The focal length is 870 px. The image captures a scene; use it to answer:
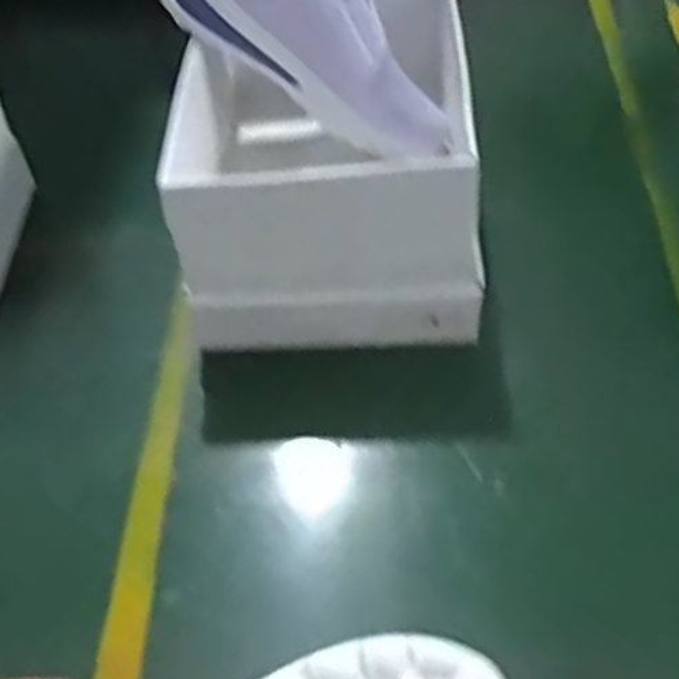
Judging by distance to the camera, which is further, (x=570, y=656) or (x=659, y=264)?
(x=659, y=264)

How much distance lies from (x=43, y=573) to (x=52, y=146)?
2.164 ft

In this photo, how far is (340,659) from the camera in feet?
1.021

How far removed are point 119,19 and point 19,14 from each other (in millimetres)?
108

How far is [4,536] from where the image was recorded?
53.4 centimetres

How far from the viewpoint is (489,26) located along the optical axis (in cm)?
78.4

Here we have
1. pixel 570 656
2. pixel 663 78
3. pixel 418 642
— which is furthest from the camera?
pixel 663 78

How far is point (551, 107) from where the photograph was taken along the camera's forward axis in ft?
2.364

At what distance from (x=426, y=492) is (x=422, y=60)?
0.355 m

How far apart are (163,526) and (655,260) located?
0.381m

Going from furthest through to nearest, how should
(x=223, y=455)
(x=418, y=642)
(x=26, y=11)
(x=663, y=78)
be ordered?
(x=26, y=11)
(x=663, y=78)
(x=223, y=455)
(x=418, y=642)

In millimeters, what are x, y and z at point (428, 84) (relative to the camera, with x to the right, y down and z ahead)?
(71, -204, 697)

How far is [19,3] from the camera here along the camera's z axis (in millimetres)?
949

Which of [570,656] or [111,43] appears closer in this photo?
[570,656]

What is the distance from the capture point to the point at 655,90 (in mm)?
776

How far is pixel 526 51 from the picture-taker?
77.3cm

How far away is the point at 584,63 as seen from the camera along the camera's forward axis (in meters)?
0.788

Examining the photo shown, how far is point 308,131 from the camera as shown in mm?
727

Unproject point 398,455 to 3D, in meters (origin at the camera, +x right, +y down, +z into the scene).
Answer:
(0.036, 0.070, 0.529)

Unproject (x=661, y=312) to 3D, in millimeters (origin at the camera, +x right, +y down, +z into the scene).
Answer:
(217, -18, 590)

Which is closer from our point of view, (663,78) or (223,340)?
(223,340)

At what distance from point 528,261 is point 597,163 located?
126 millimetres

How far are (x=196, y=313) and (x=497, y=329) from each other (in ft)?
0.655
